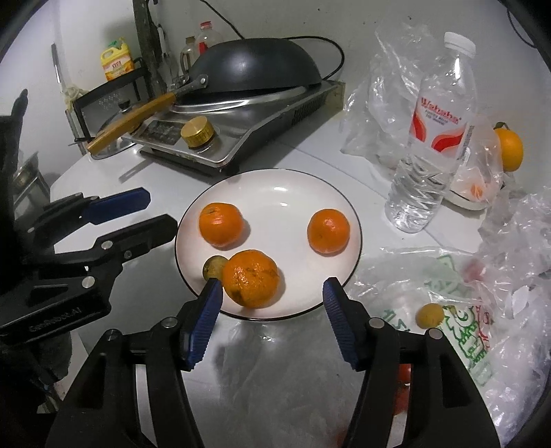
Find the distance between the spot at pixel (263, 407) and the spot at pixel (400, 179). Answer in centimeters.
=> Somewhere around 24.8 centimeters.
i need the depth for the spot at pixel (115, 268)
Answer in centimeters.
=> The camera is 8.4 centimeters from the spot at pixel (115, 268).
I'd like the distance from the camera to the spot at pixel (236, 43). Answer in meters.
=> I'd say 0.286 meters.
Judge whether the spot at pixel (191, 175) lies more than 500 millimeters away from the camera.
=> No.
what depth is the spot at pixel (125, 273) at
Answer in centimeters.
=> That's 20.0 centimeters.
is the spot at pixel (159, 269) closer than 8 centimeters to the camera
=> No.
